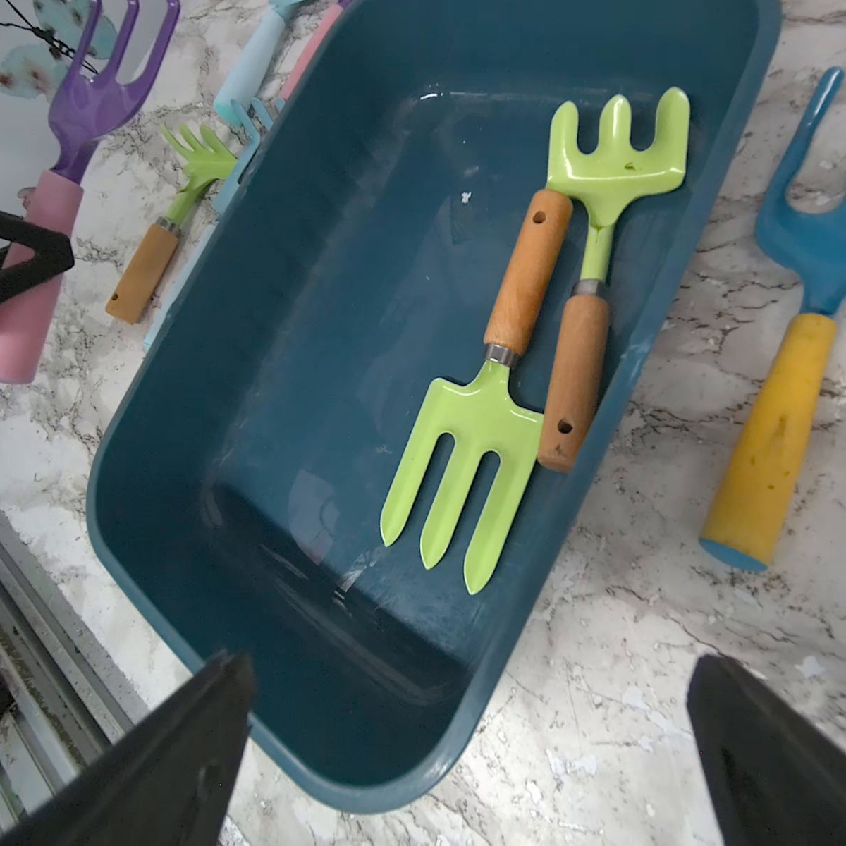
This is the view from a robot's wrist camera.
How far does the yellow handle at pixel (773, 440) sit to either side of the jaws?
Right: 12.1cm.
How big is the sideways gap from the hand to the purple hand rake at pixel (20, 336), and which way?
Left: 21.6cm.
What's the z-distance of the green fork at pixel (466, 452) from the camera?
24.0cm.
Side offset from my fingertips to the green rake at pixel (621, 146)?
Right: 8.1cm.
Is the purple hand rake at pixel (20, 336) still farther away than 10cm along the line the tool tip is pointing? (yes/no)
Yes.
how far sideways is the green fork at pixel (466, 452) from the tool tip
Right: 0.3cm.
